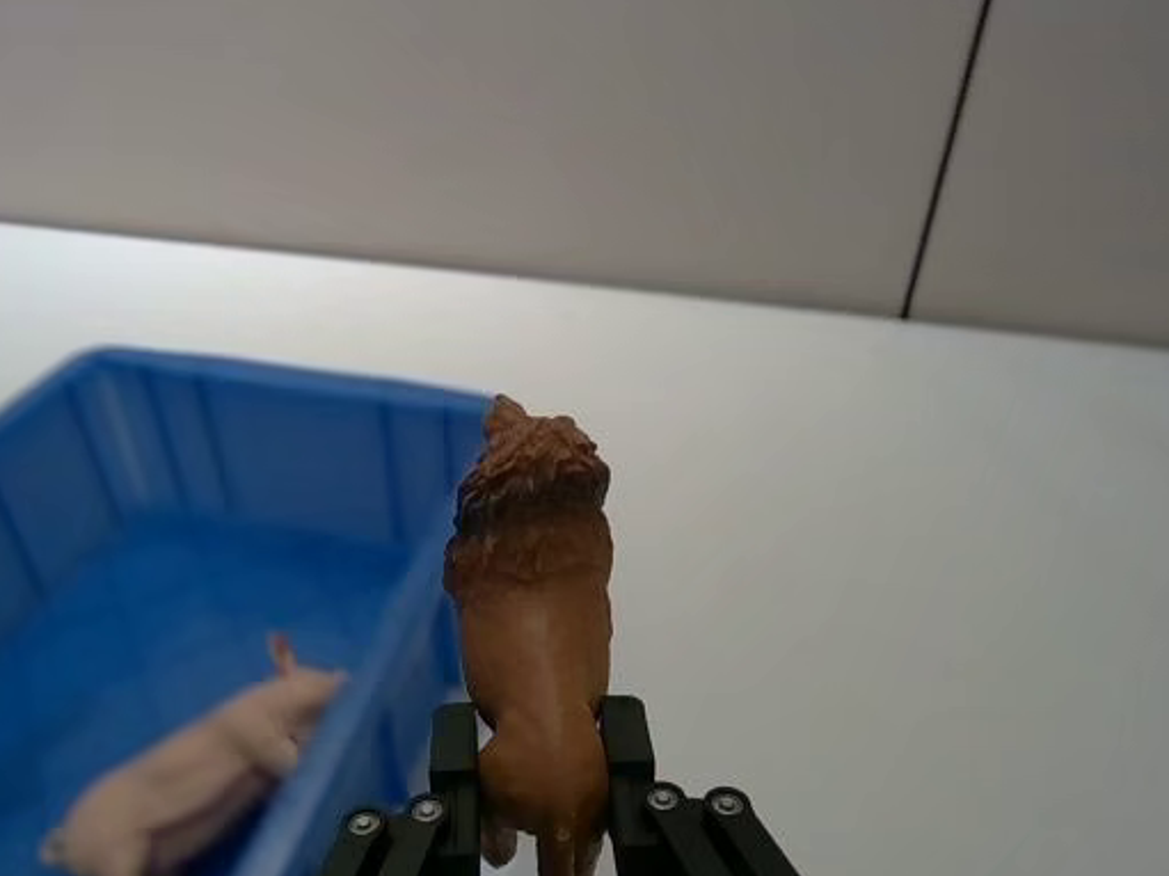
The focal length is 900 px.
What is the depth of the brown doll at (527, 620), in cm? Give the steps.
True size ≈ 7.3 cm
Opposite edges: (523, 828), (531, 417)
Size in the image = √((531 − 523)² + (828 − 417)²) = 411 px
Depth = focal length × true size / size in the image = 900 × 7.3 / 411 = 16.0 cm
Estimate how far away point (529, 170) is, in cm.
53.0
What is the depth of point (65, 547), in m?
0.34
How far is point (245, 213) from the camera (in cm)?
59.9
